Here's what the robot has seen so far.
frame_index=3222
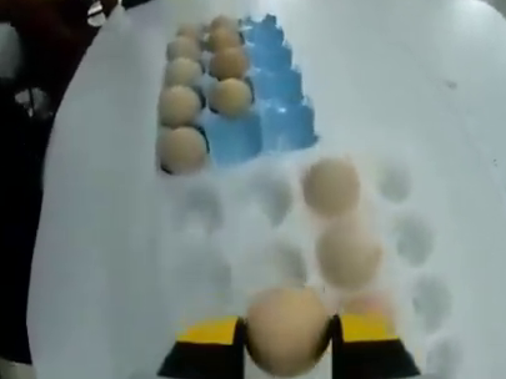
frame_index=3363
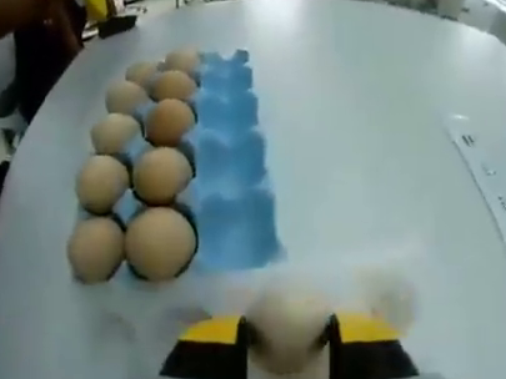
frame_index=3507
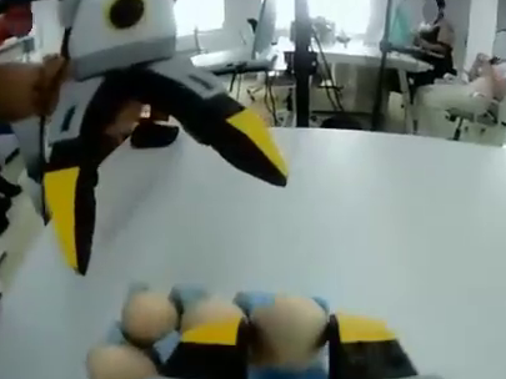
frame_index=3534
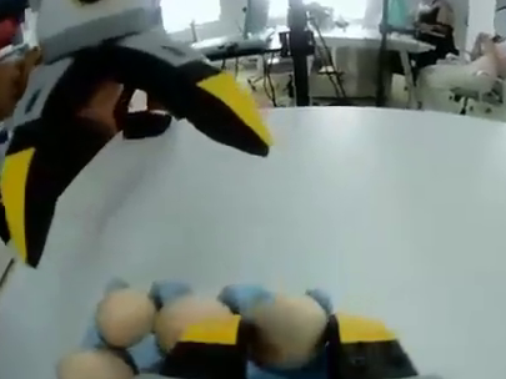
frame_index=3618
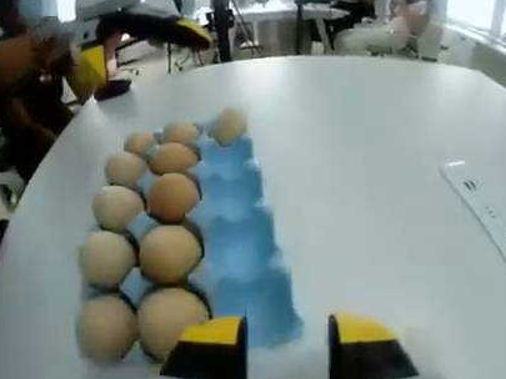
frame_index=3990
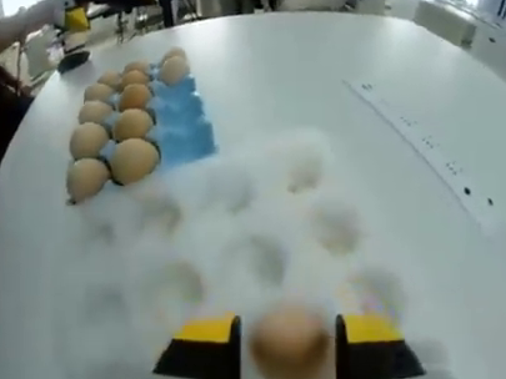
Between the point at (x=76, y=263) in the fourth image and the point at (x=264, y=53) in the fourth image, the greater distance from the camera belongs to the point at (x=264, y=53) in the fourth image.
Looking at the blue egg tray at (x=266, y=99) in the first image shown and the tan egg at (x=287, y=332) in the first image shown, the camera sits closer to the tan egg.
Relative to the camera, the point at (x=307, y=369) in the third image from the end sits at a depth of 103 mm.
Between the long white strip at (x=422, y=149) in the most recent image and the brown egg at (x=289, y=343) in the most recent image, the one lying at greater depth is the long white strip.
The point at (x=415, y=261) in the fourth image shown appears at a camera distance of 166 mm.
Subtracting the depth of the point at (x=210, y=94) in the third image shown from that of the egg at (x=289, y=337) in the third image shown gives -46 mm.
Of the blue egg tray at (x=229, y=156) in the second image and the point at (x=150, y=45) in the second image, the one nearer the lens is the blue egg tray at (x=229, y=156) in the second image.
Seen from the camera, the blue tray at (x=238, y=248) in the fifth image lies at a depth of 173 mm.
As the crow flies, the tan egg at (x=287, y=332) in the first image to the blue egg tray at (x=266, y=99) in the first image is 206 mm.
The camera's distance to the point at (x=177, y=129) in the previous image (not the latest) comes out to 253 mm.
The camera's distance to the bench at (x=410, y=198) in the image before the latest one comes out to 219 mm.
